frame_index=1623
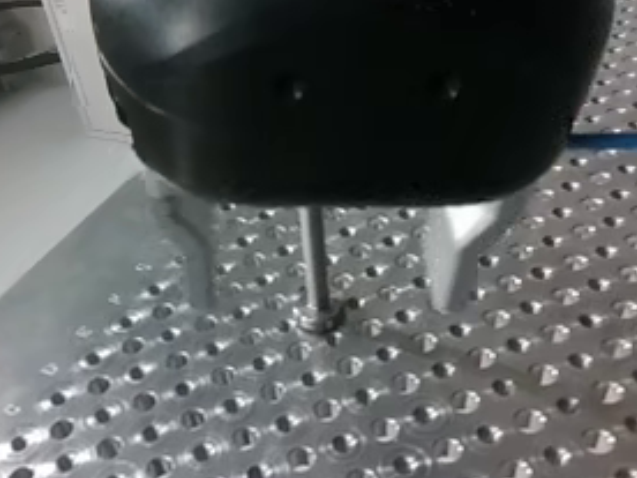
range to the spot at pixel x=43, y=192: 159.7 centimeters.
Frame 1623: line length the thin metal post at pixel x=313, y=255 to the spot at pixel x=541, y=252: 9.9 centimeters.
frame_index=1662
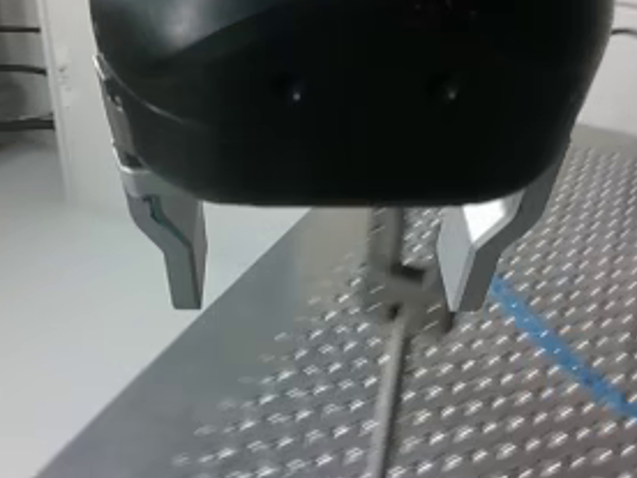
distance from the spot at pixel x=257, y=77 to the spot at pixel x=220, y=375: 29.4 centimeters.
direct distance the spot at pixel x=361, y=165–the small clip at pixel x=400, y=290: 14.2 centimeters.
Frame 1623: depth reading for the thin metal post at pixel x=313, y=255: 24.6 centimeters.
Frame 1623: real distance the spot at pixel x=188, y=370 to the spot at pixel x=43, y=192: 147.9 centimeters.
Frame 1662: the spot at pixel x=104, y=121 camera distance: 159.2 centimeters.
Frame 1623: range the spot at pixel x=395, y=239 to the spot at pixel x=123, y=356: 12.3 centimeters.
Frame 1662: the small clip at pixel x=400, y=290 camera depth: 22.7 centimeters.
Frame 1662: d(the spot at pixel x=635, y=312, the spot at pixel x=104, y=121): 137.7 centimeters.
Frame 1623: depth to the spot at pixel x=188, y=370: 25.1 centimeters.
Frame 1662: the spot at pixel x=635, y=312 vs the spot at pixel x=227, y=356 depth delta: 6.9 centimeters.
